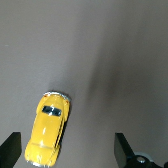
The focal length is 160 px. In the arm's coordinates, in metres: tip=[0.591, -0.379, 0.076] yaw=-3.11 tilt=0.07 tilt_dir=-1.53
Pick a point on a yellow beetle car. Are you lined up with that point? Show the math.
Yellow beetle car: pixel (47, 129)
Going straight down, the gripper lands at: (72, 115)
Offset right in the picture ≈ -0.031 m
Offset up in the picture ≈ -0.009 m
Picture right, in the arm's axes = (cos(yaw), sin(yaw)) = (cos(-3.11), sin(-3.11)) = (-1.000, -0.032)
Picture up, in the arm's axes = (-sin(yaw), cos(yaw)) = (0.032, -1.000)
Move = offset right × picture right + offset up × picture up = -0.031 × (-1.000, -0.032) + (-0.009) × (0.032, -1.000) = (0.031, 0.010) m
Goal = tip + move = (0.591, -0.379) + (0.031, 0.010) = (0.622, -0.369) m
Distance to move = √(0.031² + 0.010²) = 0.033 m
Lined up (within 0.02 m)? 0.033 ≥ 0.02, so no
